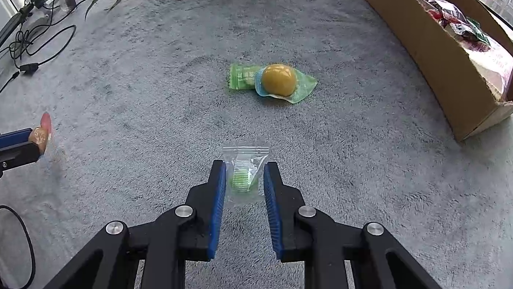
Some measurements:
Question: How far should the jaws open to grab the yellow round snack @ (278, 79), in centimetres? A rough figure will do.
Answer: Something like 3 centimetres.

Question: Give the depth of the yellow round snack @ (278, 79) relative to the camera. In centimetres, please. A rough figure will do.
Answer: Roughly 17 centimetres from the viewpoint.

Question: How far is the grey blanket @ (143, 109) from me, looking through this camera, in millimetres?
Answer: The camera is 198 millimetres from the grey blanket @ (143, 109).

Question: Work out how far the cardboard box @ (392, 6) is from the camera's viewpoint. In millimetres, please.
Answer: That's 194 millimetres.

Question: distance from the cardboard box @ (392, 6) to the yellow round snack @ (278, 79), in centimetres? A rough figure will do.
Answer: My estimate is 17 centimetres.

